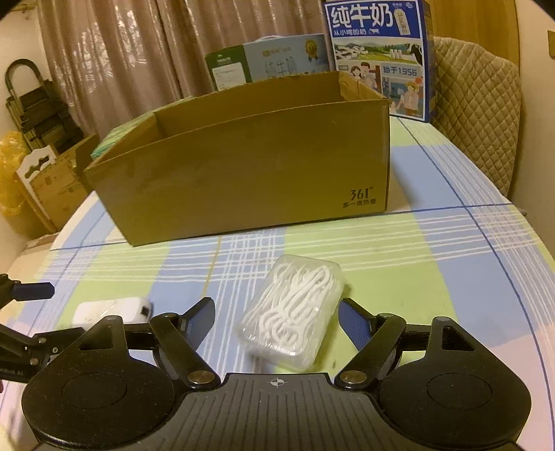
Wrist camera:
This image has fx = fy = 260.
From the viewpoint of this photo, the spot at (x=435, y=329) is 7.2 centimeters away.
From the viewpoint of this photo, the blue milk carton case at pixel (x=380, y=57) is 41.4 centimeters away.
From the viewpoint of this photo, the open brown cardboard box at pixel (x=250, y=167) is 23.8 centimeters away.
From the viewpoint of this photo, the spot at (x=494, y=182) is 58.3 centimeters away.
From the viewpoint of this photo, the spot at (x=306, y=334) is 17.0 centimeters away.
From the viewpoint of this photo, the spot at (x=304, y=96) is 37.2 centimeters away.
